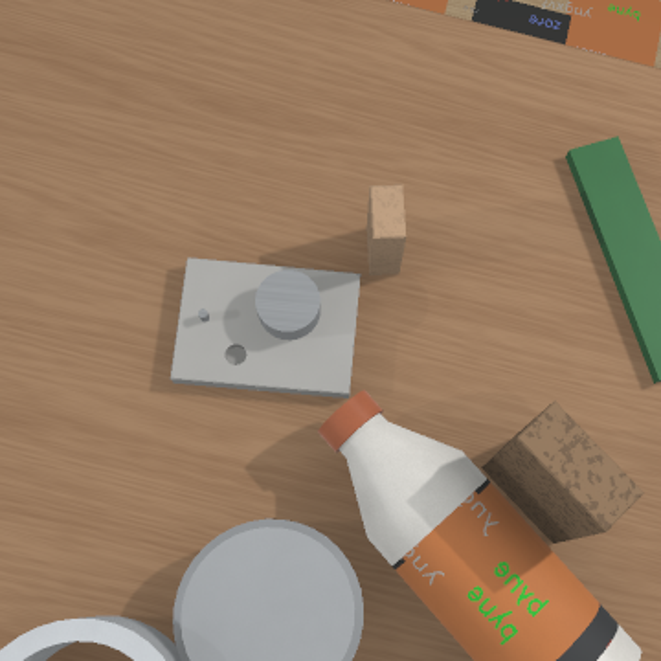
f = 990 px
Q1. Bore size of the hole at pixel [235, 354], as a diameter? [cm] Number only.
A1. 1.1

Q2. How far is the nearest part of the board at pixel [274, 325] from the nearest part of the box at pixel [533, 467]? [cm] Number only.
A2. 7.6

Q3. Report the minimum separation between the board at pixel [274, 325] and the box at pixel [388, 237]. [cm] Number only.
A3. 0.5

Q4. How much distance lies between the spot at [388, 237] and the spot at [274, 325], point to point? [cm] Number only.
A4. 7.1

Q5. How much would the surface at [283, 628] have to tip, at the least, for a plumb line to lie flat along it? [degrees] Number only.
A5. 90

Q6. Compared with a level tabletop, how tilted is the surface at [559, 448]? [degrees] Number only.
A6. 0

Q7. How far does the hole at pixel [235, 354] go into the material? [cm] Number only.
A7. 0.6

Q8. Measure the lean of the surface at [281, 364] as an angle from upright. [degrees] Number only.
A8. 90

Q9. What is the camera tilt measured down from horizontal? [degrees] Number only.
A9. 75

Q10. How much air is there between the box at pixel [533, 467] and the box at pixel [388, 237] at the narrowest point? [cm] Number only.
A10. 10.4

